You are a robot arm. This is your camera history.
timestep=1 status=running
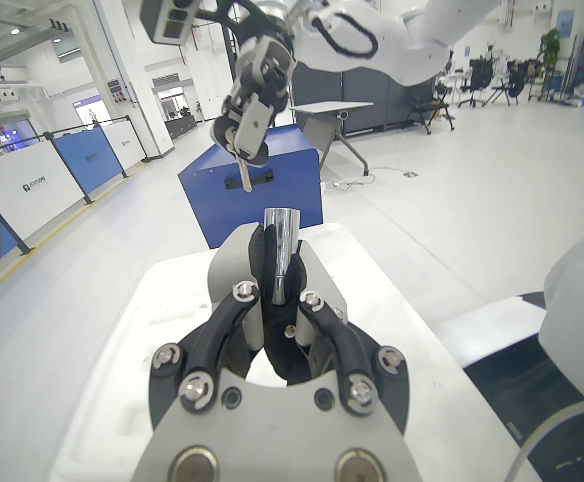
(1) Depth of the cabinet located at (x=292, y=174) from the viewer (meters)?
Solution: 0.63 meters
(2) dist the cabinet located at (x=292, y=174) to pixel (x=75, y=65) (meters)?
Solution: 6.66 meters
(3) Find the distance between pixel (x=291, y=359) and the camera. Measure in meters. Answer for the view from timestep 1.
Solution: 0.11 meters
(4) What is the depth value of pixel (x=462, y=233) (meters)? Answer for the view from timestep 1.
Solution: 1.46 meters
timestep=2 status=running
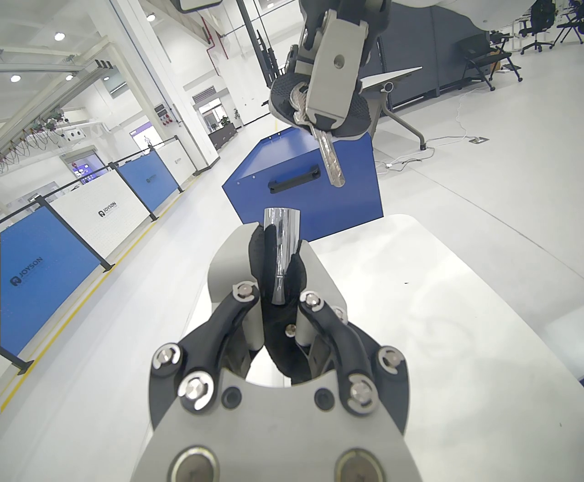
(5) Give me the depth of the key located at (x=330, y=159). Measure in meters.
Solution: 0.12 meters
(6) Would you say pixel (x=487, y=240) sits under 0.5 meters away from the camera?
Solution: no
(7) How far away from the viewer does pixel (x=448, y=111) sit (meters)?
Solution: 2.70 meters
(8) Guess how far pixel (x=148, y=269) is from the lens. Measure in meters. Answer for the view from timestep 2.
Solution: 2.50 meters
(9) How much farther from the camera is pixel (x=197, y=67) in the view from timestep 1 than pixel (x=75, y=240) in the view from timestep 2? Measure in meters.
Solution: 3.04 meters
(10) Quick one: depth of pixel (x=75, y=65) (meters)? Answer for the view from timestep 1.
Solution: 4.13 meters
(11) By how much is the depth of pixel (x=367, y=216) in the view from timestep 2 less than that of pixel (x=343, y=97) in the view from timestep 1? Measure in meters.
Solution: 2.97 meters
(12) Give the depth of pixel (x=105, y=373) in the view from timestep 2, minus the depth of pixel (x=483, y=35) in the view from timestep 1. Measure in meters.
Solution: -2.93 meters
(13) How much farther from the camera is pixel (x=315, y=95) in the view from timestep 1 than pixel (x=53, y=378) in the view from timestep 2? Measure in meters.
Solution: 2.00 meters
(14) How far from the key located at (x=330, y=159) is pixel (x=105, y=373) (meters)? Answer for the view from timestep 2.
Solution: 1.97 meters
